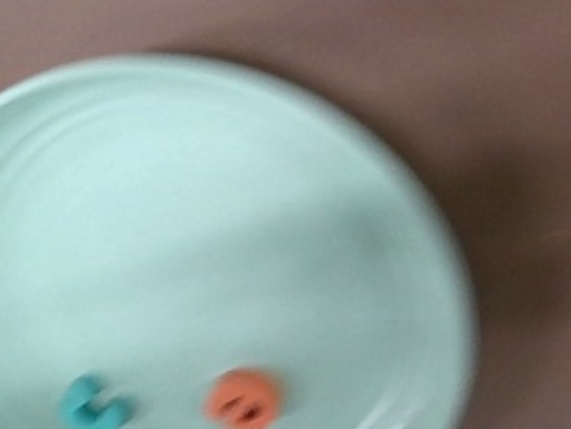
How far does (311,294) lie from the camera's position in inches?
11.61

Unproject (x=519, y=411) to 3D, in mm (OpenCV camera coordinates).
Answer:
(90, 76, 307)

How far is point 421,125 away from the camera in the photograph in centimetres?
26.9

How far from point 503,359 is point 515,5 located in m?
0.13

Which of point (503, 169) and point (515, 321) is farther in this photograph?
point (515, 321)

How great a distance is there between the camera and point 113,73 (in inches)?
10.08

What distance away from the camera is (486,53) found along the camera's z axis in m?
0.26

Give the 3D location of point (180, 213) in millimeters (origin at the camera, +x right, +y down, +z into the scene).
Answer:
(-35, -1, 292)

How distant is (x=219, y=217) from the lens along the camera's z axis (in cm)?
29.0

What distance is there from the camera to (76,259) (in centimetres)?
30.6

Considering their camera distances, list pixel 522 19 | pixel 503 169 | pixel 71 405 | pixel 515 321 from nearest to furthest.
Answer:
pixel 522 19, pixel 503 169, pixel 515 321, pixel 71 405

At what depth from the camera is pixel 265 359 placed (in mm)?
309

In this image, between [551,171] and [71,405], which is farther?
[71,405]

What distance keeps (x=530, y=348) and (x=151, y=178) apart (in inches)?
5.92

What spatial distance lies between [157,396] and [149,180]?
88mm

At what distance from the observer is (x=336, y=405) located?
0.31m

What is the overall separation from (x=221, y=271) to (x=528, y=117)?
121mm

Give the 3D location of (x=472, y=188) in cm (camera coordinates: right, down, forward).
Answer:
(6.5, -0.9, 27.5)

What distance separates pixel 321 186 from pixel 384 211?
0.02 m

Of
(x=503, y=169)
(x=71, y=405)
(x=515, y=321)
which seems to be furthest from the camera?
(x=71, y=405)

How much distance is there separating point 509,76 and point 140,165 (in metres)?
0.13

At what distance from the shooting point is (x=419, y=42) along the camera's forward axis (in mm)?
258

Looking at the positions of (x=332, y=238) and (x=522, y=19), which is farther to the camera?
(x=332, y=238)
